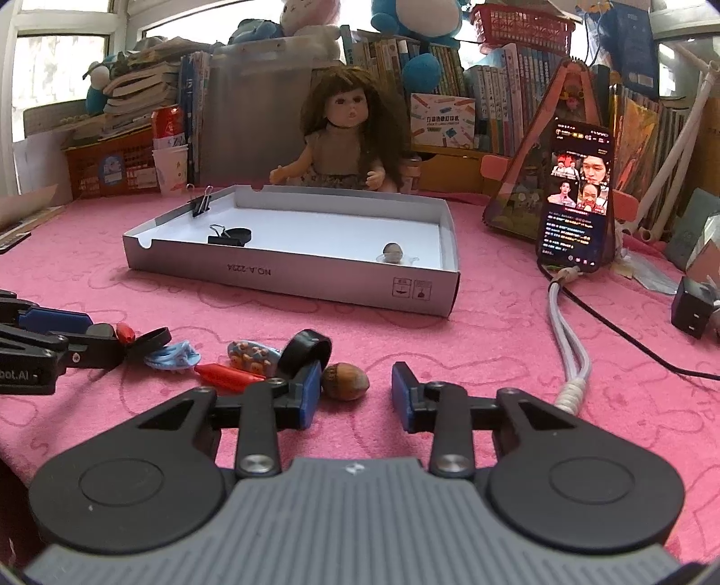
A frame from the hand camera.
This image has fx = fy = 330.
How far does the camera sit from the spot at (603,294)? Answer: around 27.3 cm
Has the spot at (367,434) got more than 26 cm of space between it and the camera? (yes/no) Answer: no
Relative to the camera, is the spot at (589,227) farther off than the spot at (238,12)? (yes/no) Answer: no
